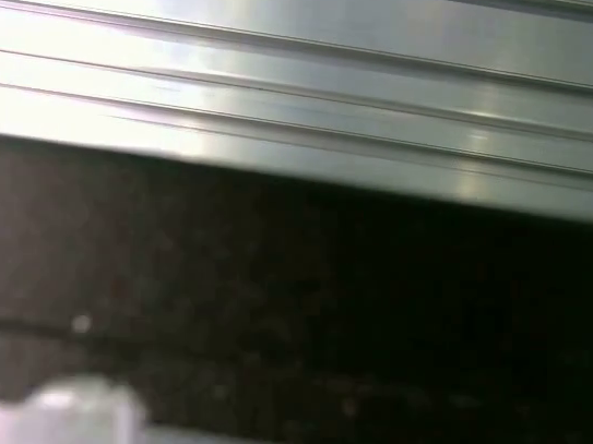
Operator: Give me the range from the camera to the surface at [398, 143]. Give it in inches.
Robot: Depth: 8.0 inches.
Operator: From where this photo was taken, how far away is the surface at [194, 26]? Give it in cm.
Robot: Depth: 20.1 centimetres.
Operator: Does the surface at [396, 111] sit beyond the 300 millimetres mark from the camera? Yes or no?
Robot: No
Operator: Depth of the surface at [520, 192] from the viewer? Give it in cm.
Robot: It's about 20.2 centimetres away.
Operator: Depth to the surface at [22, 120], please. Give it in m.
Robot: It's 0.198 metres away.
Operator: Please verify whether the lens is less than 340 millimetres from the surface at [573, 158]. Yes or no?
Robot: Yes
